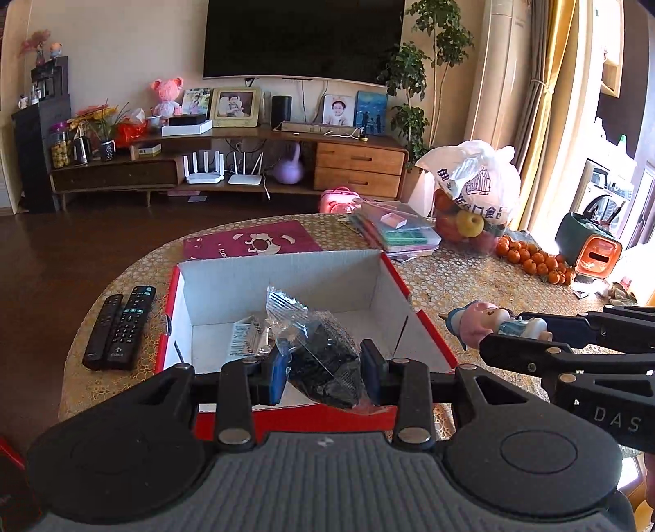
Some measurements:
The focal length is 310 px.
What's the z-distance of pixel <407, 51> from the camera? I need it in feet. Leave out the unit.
4.4
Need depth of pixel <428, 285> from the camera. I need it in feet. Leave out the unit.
1.8
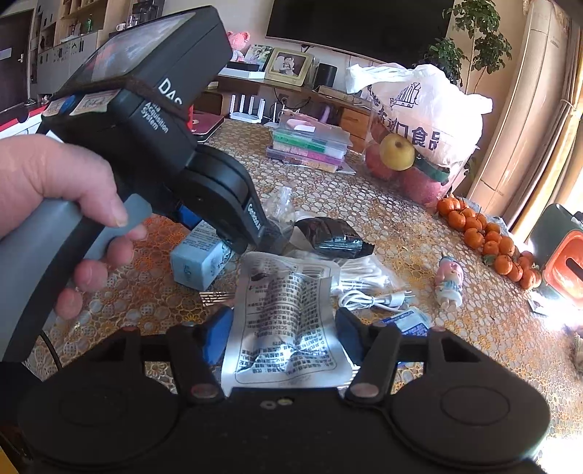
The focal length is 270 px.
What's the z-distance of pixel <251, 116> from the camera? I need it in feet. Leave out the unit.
5.8
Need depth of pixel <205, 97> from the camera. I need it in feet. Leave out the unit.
5.5
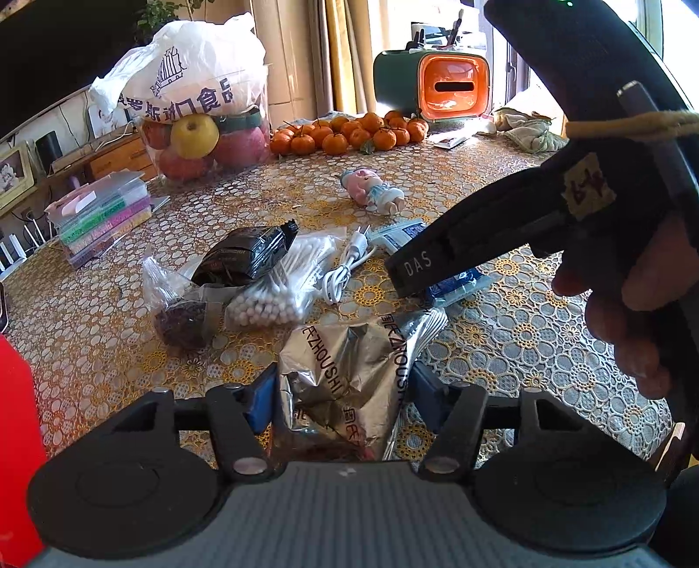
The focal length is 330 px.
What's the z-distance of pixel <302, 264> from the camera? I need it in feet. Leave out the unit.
0.7
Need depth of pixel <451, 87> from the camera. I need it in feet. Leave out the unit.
1.6
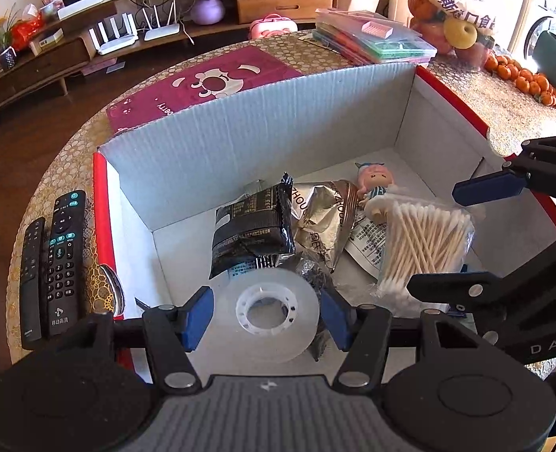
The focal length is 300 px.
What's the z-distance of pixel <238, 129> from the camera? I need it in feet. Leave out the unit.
0.7
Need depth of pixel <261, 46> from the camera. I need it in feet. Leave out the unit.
1.5
